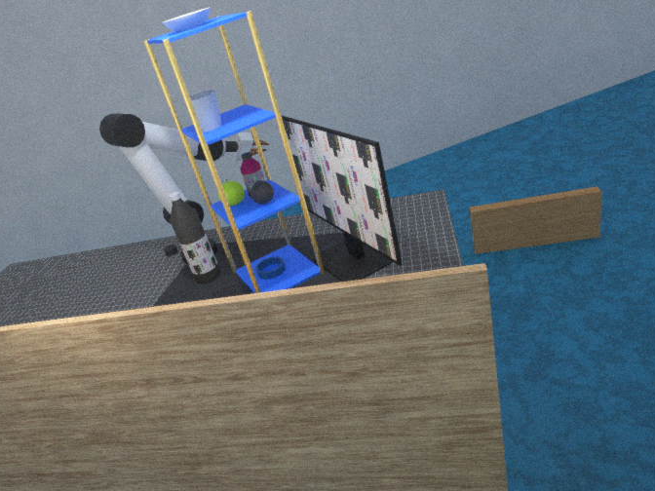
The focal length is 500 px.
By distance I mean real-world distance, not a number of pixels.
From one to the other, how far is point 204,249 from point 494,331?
1.532 m

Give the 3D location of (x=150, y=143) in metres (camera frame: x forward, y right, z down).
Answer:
(1.561, -0.566, -0.327)

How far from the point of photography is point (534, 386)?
2.138m

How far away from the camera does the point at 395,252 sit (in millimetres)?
1262

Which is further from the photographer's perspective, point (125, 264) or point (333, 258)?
point (125, 264)

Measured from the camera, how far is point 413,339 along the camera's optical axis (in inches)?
39.01

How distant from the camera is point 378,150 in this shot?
3.678 feet

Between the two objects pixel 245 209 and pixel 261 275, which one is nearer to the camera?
pixel 245 209

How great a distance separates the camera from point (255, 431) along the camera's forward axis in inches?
46.71

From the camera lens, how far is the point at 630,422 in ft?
6.285

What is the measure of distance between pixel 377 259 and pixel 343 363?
50.2 centimetres

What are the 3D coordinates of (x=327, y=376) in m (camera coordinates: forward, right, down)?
(1.067, -0.002, 0.279)

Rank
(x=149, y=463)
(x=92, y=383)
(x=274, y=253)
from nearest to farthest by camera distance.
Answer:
(x=92, y=383) → (x=149, y=463) → (x=274, y=253)

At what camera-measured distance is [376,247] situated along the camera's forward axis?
134.0 centimetres

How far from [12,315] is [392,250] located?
4.644 feet

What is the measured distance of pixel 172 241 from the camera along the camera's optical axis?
1965 millimetres

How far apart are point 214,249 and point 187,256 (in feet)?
0.680
